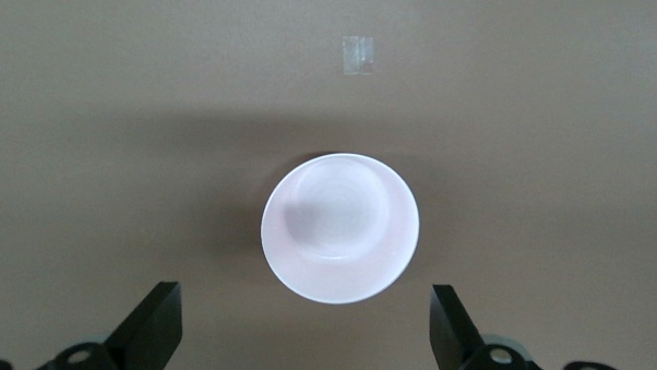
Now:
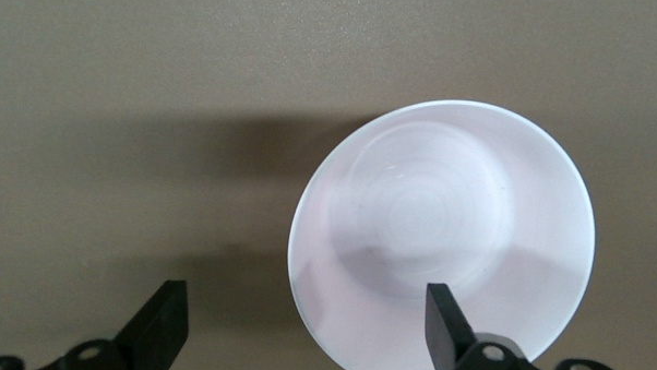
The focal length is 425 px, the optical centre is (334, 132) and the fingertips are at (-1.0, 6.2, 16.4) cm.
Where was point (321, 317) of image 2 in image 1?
[278, 260]
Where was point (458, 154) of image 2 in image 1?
[361, 177]
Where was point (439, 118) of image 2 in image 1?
[350, 158]
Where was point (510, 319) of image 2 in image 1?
[378, 269]
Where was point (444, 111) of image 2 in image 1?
[353, 157]
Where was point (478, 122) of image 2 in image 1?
[371, 165]
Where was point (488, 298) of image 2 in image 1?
[371, 258]
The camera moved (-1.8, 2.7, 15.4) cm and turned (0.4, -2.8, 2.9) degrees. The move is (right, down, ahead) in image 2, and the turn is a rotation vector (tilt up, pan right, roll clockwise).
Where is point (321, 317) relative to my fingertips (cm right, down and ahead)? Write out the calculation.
In image 1: (278, 260)
Lens distortion: small
With the camera's turn undone = (278, 260) rotated by (-0.4, 2.8, -2.9) degrees = (305, 265)
Disparity in y = 265 − 317 = -52 px
Pixels from centre = 265 − 132 = 133 px
Depth = (focal length × move down − pixels from centre × move ahead) ÷ disparity = (425 × 2.7 − 133 × 15.4) ÷ (-52) = (1147.5 − 2048.2) ÷ (-52) = -900.7 ÷ (-52) = 17.3 cm
Right of the camera = (x − centre x) × depth ÷ focal length = (321 − 334) × 17.3 ÷ 425 = -0.5 cm
Down from the camera = (y − centre y) × depth ÷ focal length = (317 − 132) × 17.3 ÷ 425 = 7.5 cm
From the fingertips = (right, down, depth) − fingertips = (-0.5, 7.5, 17.3) − (-1.0, 6.2, 16.4) = (0.5, 1.3, 0.9) cm
Between the fingers? maybe
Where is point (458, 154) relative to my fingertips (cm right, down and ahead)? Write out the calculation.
In image 1: (361, 177)
Lens distortion: small
With the camera's turn undone = (361, 177) rotated by (-0.4, 2.8, -2.9) degrees = (384, 178)
Disparity in x = 384 − 458 = -74 px
Pixels from centre = 384 − 334 = 50 px
Depth = (focal length × move right − pixels from centre × move ahead) ÷ disparity = (425 × (-1.8) − 50 × 15.4) ÷ (-74) = (-765 − 770) ÷ (-74) = -1535 ÷ (-74) = 20.7 cm
Right of the camera = (x − centre x) × depth ÷ focal length = (458 − 334) × 20.7 ÷ 425 = 6.0 cm
Down from the camera = (y − centre y) × depth ÷ focal length = (154 − 132) × 20.7 ÷ 425 = 1.1 cm
From the fingertips = (right, down, depth) − fingertips = (6.0, 1.1, 20.7) − (-1.0, 6.2, 16.4) = (7.0, -5.1, 4.3) cm
Between the fingers? no
